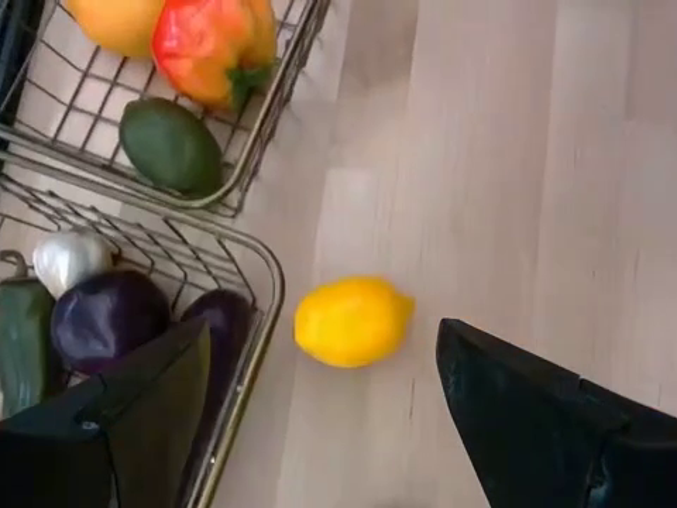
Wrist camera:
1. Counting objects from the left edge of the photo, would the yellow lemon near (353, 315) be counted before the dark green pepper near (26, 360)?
No.
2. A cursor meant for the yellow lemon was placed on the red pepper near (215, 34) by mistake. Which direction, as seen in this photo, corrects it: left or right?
Right.
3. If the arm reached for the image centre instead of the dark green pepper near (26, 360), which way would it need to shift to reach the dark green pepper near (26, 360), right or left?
Left.
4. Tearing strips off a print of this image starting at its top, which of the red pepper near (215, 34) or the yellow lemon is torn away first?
The red pepper.
